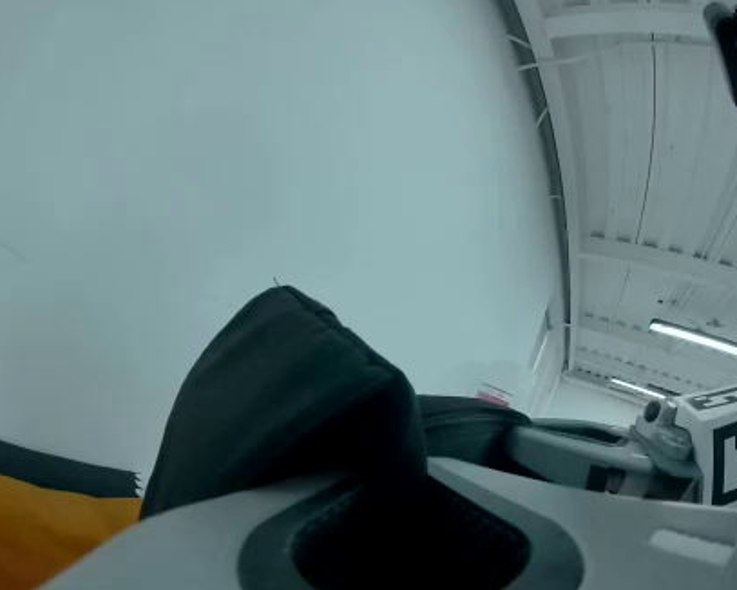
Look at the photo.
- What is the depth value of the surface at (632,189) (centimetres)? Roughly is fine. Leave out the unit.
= 143
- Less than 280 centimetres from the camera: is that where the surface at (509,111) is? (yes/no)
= Yes
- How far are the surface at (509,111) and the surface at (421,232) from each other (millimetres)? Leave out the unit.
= 976
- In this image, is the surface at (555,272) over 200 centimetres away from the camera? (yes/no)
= Yes
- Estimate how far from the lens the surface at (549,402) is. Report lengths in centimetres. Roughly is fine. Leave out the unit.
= 474
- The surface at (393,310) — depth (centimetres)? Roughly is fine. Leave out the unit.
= 82
